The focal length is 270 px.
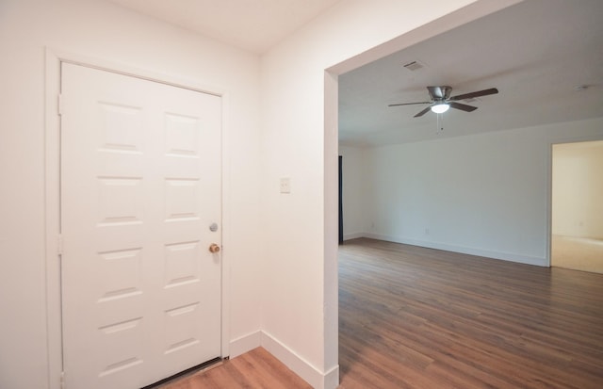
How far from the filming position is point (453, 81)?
300 cm

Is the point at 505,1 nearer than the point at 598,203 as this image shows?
Yes

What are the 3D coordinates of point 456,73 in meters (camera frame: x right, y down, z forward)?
(1.60, -1.25, 2.80)

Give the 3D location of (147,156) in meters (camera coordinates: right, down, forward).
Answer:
(-0.99, -0.24, 1.75)

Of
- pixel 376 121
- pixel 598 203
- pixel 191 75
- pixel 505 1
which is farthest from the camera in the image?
pixel 598 203

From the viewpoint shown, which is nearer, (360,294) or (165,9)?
(165,9)

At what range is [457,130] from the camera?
5.16 meters

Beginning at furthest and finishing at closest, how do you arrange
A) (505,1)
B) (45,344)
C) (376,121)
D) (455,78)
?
(376,121) > (455,78) > (45,344) > (505,1)

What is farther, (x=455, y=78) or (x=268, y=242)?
(x=455, y=78)

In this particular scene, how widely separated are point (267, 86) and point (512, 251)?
17.4ft

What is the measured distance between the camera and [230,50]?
6.89ft

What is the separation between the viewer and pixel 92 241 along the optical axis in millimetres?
1594

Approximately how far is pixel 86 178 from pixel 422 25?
1.97m

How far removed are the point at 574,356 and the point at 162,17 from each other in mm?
3921

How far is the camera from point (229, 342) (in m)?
2.10

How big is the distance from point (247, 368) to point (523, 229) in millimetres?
5205

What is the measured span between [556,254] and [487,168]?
222cm

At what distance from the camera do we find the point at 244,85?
218cm

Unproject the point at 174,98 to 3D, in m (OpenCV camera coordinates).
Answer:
(-0.87, -0.66, 1.85)

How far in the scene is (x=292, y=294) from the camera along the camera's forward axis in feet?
6.56

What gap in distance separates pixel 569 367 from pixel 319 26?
3.01m

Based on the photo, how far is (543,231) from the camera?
4.59 metres

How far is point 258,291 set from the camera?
2.28 metres
